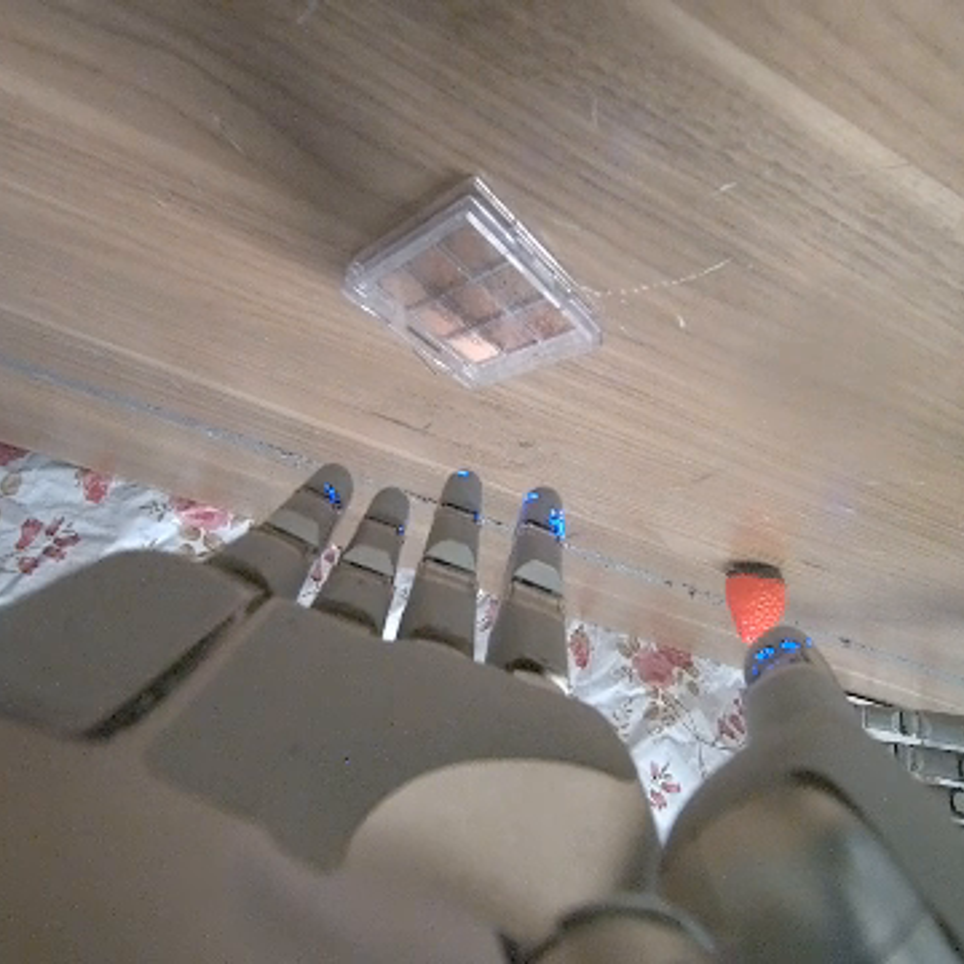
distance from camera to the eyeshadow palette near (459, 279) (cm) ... 20
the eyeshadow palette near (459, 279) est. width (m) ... 0.07
